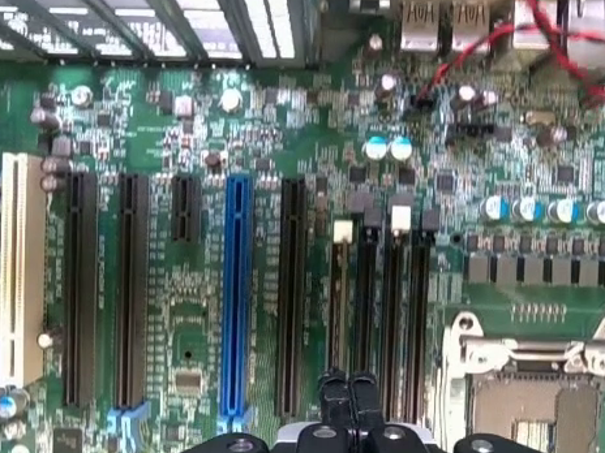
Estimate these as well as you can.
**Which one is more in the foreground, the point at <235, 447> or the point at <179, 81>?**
The point at <235, 447>.

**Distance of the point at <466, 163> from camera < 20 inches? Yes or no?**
Yes.

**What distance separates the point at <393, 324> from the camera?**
7.6 inches.

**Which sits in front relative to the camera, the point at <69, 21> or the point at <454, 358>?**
The point at <69, 21>.

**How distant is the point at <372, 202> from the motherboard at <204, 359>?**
3.5 inches.

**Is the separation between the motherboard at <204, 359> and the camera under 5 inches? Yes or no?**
No.

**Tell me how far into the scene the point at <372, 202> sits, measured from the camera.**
7.5 inches.

